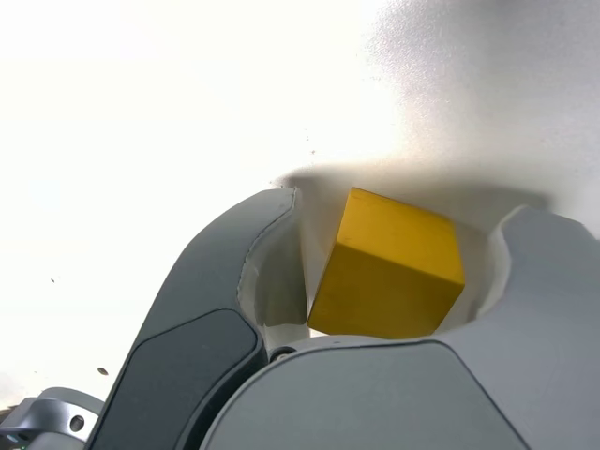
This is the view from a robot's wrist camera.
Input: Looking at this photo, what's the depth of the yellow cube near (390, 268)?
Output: 4.3 inches
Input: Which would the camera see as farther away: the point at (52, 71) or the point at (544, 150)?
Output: the point at (52, 71)
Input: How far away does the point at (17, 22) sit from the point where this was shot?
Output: 5.5 inches
